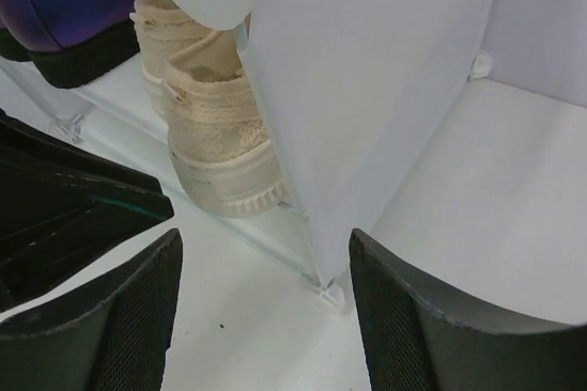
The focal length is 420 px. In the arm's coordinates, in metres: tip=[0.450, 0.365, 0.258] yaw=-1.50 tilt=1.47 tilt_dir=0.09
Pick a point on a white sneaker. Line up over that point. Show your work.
White sneaker: pixel (225, 160)
Spot straight below the gripper: (324, 370)
Offset right in the image ≈ -0.029 m
Offset up in the image ≈ 0.069 m
Image right, in the arm's axes = (cos(yaw), sin(yaw)) = (cos(-1.50), sin(-1.50)) = (0.071, -0.997)
Image up, in the arm's axes = (-sin(yaw), cos(yaw)) = (0.997, 0.071)
Move = offset right · image right + offset up · image up = -0.029 · (0.071, -0.997) + 0.069 · (0.997, 0.071) = (0.067, 0.034) m
Target = tip + move = (0.450, 0.365) + (0.067, 0.034) = (0.517, 0.399) m
Distance to move = √(0.067² + 0.034²) = 0.075 m
Lined up already (within 0.02 m)? 0.075 ≥ 0.02, so no
